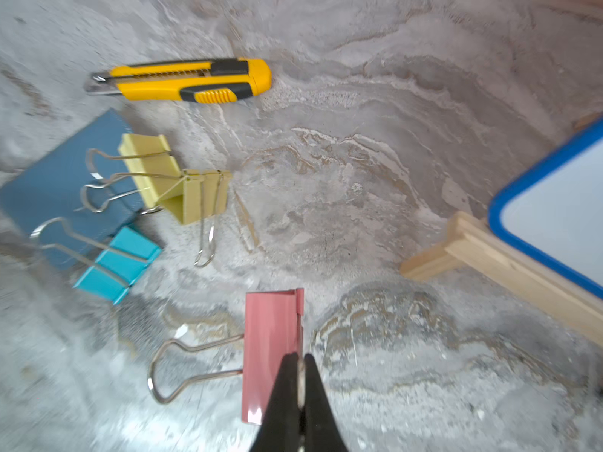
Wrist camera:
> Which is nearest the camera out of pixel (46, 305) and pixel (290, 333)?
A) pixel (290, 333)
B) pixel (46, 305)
A) pixel (290, 333)
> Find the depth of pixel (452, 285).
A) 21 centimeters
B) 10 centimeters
A) 21 centimeters
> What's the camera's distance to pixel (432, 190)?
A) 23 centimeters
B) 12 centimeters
A) 23 centimeters
